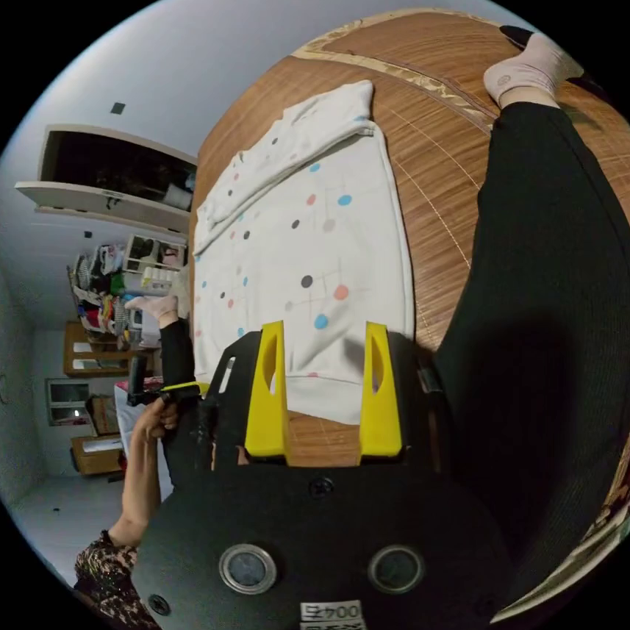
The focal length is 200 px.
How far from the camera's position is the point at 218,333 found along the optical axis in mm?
549

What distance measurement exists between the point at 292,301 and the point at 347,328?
132 mm

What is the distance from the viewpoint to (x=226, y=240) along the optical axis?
0.58m

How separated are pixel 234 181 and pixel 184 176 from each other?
4.06 metres

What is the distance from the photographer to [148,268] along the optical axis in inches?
94.16

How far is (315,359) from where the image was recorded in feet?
1.13

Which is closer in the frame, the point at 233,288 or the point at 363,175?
the point at 363,175

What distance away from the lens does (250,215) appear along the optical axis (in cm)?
51.4

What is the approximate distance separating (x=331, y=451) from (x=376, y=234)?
0.39m

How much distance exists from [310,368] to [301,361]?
2.5 cm

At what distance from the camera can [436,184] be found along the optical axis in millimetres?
247

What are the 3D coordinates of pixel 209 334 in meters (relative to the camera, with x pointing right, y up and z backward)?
(-0.325, -0.055, -0.579)

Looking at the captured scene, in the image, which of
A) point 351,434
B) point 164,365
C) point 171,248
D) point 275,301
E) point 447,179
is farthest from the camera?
point 171,248

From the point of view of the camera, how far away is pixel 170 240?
8.910ft

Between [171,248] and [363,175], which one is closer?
[363,175]

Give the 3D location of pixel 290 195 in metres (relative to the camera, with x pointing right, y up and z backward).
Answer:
(-0.059, 0.272, -0.423)

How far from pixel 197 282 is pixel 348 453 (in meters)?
0.72

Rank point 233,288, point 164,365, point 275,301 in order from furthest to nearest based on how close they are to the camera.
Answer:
point 164,365
point 233,288
point 275,301

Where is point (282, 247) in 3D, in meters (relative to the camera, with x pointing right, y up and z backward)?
(-0.070, 0.145, -0.425)

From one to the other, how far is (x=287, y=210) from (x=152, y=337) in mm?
3380

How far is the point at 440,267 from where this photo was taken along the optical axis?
0.24 metres

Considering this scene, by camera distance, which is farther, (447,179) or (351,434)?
(351,434)

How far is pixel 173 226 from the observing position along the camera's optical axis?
2388 millimetres
